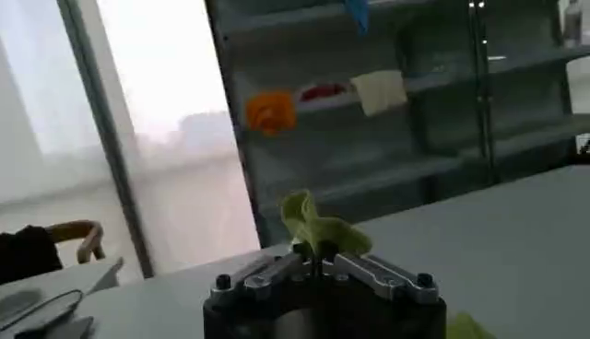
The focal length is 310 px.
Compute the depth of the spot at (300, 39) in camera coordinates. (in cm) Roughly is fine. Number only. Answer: 144
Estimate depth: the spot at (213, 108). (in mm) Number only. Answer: 1653
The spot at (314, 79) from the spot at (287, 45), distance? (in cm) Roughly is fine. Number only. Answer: 21
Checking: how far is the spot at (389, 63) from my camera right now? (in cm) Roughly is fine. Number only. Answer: 161
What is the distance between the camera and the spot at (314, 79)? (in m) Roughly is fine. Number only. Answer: 1.56
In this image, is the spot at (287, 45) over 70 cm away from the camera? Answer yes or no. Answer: yes
